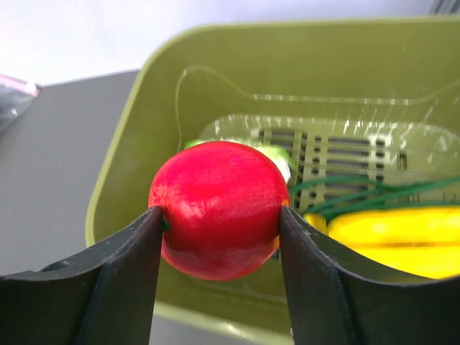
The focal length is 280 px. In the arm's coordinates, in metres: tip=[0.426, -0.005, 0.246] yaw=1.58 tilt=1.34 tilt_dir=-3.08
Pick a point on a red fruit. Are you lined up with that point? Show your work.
Red fruit: pixel (215, 188)
Going straight down, the gripper lands at: (222, 213)
Error right in the image ≈ 0.002 m
Error up in the image ≈ 0.004 m
Image right, in the arm's axes = (cos(yaw), sin(yaw)) = (cos(1.58), sin(1.58)) = (-0.009, 1.000)
Image up, in the arm's axes = (-sin(yaw), cos(yaw)) = (-1.000, -0.009)
Move = error right · image right + error up · image up = 0.002 · (-0.009, 1.000) + 0.004 · (-1.000, -0.009) = (-0.004, 0.002) m
Target = tip + move = (0.426, -0.005) + (-0.004, 0.002) = (0.422, -0.003) m
Length of the move = √((-0.004)² + 0.002²) = 0.004 m
Lined up (within 0.02 m)? 0.004 < 0.02, so yes
